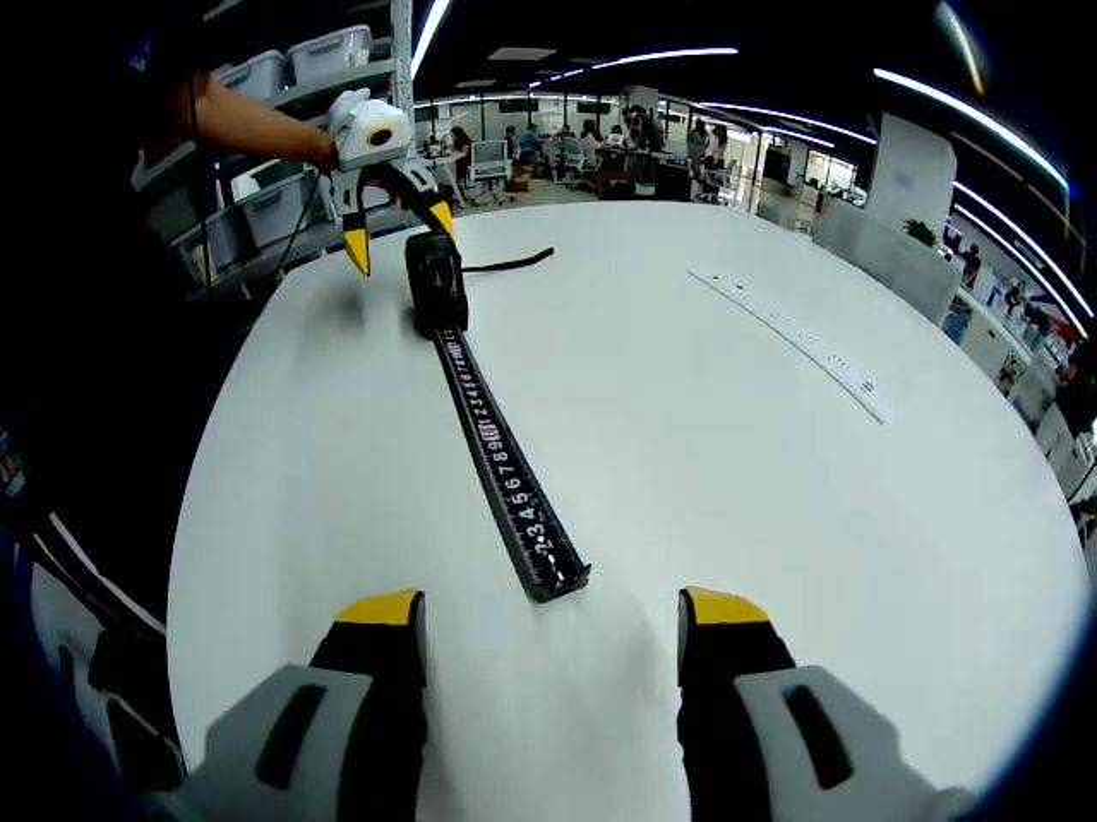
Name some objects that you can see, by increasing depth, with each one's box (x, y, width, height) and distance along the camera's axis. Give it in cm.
black tape measure: [406, 231, 184, 372]; 15.2 cm
white ruler: [687, 269, 204, 156]; 36.0 cm
metal shelf: [189, 219, 154, 82]; 87.6 cm
white office chair: [468, 140, 43, 64]; 319.6 cm
white office chair: [564, 137, 38, 53]; 398.3 cm
white office chair: [699, 161, 38, 43]; 413.4 cm

